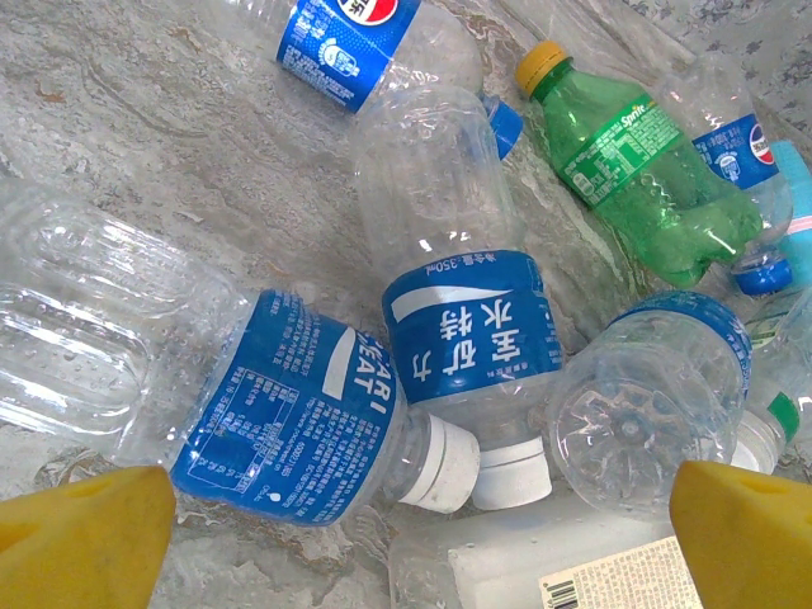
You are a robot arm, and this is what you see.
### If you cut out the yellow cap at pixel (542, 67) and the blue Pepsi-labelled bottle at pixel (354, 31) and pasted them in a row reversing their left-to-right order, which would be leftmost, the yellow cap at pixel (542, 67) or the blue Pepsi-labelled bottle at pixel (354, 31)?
The yellow cap

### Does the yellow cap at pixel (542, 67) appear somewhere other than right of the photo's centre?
No

